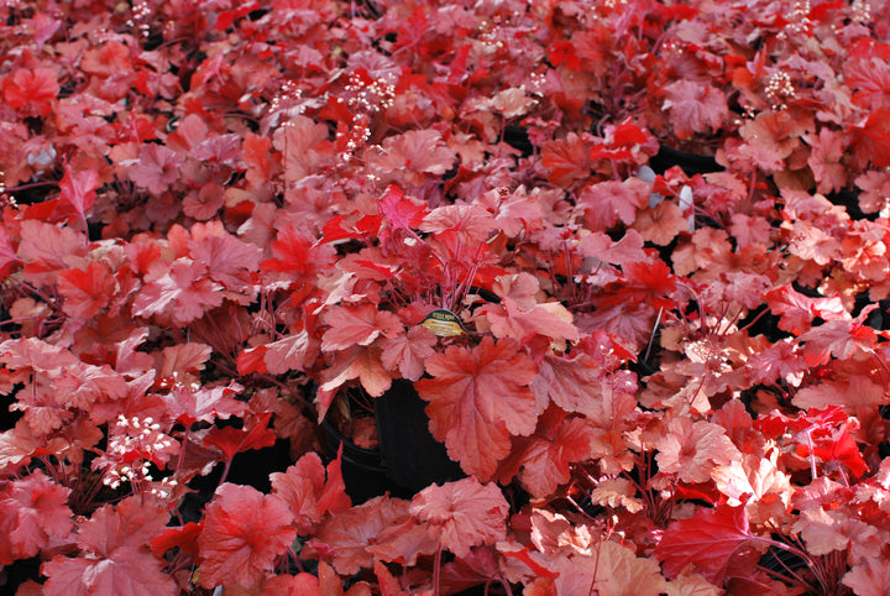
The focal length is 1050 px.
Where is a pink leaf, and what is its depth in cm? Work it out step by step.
Position in the image: (480, 402)
Edges: (472, 474), (486, 336)
Apparent size = √((486 - 472)² + (474 - 336)²) = 139 px
Physical size ≈ 9.5 cm
Depth = focal length · physical size / apparent size = 1050 · 9.5 / 139 = 71.8 cm
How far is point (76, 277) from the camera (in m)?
0.906
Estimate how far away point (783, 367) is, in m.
0.889
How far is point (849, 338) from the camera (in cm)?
85.6
